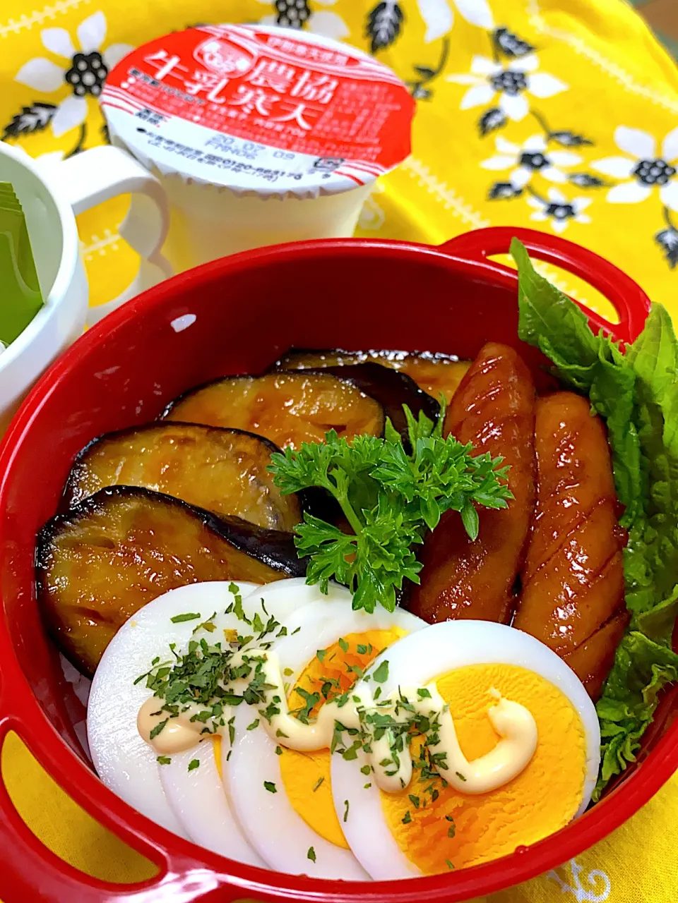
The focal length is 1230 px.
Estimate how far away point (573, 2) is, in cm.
38.0
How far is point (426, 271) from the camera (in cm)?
26.6
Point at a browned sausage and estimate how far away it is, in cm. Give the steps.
Position in the image: (571, 530)
Edges: (568, 655), (571, 392)
Size in pixels = sqrt((571 - 568)**2 + (655 - 392)**2) = 263 px
Physical size ~ 4.9 cm
Depth = focal length * physical size / size in pixels = 1230 * 4.9 / 263 = 22.9 cm
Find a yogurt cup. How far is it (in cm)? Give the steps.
Position in the image: (258, 134)
Edges: (109, 125), (407, 142)
Size in pixels = sqrt((407 - 109)**2 + (142 - 125)**2) = 298 px
Physical size ~ 7.0 cm
Depth = focal length * physical size / size in pixels = 1230 * 7.0 / 298 = 28.9 cm
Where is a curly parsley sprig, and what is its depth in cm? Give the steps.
Position in the image: (386, 503)
Edges: (296, 542), (500, 458)
Size in pixels = sqrt((500 - 296)**2 + (542 - 458)**2) = 221 px
Physical size ~ 4.0 cm
Depth = focal length * physical size / size in pixels = 1230 * 4.0 / 221 = 22.3 cm
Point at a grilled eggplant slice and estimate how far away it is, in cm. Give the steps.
Position in the image: (141, 561)
Edges: (38, 587), (287, 532)
Size in pixels = sqrt((287 - 38)**2 + (587 - 532)**2) = 255 px
Physical size ~ 4.7 cm
Depth = focal length * physical size / size in pixels = 1230 * 4.7 / 255 = 22.7 cm
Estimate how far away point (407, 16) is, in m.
0.37
